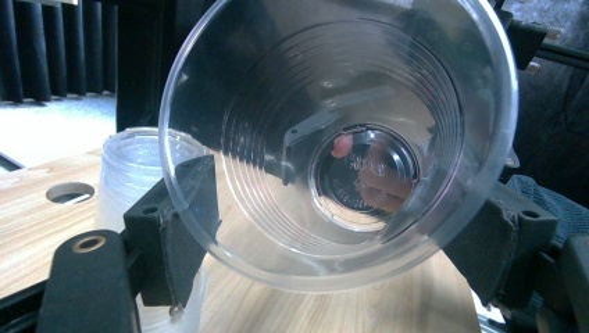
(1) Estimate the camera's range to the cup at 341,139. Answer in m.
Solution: 0.132
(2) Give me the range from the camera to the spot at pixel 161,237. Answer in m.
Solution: 0.073
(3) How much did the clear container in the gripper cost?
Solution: Can't tell from the photo
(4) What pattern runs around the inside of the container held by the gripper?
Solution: Concentric ring-shaped ridges
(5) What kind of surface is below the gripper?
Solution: A light wood-look tabletop
